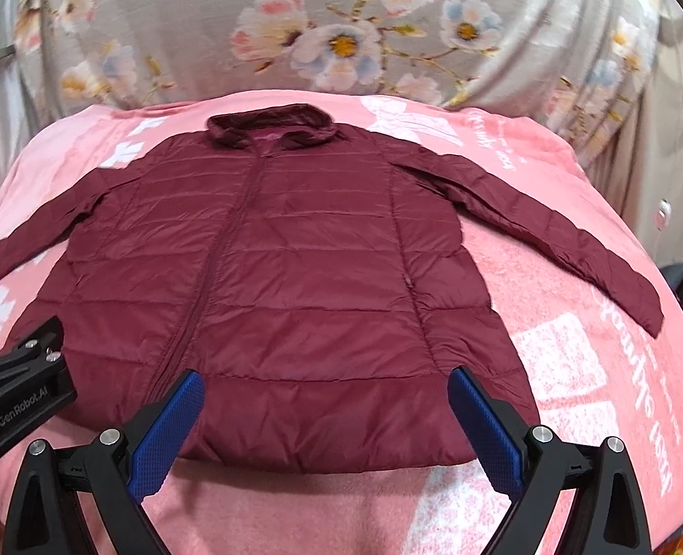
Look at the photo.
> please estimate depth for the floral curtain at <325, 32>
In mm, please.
525 mm
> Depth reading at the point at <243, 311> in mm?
222 mm
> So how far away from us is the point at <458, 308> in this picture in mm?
245 mm
